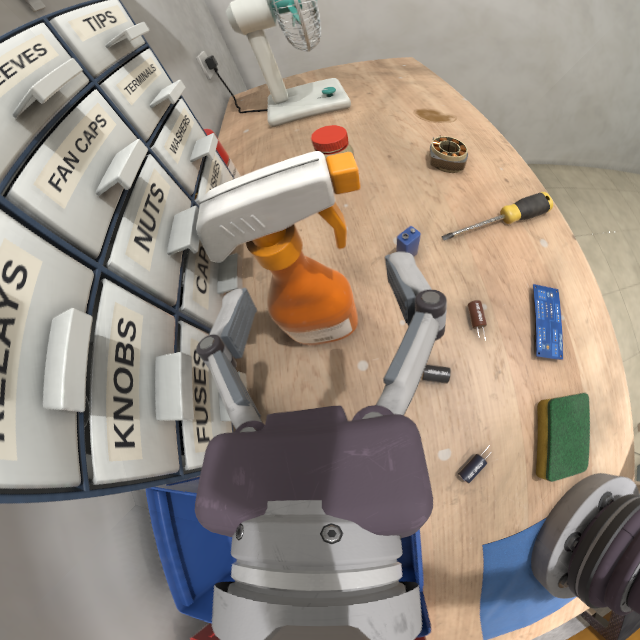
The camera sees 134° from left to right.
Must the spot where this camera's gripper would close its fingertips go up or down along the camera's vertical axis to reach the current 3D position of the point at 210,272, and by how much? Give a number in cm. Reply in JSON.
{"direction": "up", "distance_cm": 2.0}

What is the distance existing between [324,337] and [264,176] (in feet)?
0.643

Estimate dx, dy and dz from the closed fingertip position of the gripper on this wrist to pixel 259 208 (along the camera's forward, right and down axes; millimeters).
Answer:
(-5, -28, -42)

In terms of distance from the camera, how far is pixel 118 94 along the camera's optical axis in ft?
0.274

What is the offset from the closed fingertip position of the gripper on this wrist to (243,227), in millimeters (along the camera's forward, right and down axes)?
(6, -39, -36)

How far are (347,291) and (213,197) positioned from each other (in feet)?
0.476

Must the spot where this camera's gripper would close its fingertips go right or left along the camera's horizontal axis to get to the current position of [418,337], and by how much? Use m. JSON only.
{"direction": "right", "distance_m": 0.033}

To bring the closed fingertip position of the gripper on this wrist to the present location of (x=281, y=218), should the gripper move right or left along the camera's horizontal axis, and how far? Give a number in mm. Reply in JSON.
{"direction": "left", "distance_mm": 18}

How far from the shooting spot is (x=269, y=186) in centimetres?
11.7

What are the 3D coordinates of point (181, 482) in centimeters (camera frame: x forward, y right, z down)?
(20.7, -13.3, 15.7)

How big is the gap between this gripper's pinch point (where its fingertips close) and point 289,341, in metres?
0.210

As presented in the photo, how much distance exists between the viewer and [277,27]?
0.617 metres

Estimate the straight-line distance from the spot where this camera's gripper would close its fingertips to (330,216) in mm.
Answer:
48

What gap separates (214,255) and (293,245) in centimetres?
4.9

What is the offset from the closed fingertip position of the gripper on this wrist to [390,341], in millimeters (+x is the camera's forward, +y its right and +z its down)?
(176, 82, 38)

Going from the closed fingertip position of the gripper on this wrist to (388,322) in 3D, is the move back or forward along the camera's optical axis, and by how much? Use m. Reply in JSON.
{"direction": "forward", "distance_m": 0.184}

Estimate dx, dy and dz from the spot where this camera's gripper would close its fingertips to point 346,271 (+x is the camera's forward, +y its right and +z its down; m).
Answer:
(0.217, 0.036, -0.049)

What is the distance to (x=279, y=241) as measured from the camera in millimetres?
156

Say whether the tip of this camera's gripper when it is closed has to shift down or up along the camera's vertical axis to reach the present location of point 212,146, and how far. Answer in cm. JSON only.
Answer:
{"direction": "up", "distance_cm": 11.9}

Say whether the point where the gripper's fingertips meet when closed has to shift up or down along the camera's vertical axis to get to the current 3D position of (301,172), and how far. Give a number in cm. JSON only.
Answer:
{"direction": "up", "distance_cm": 5.6}
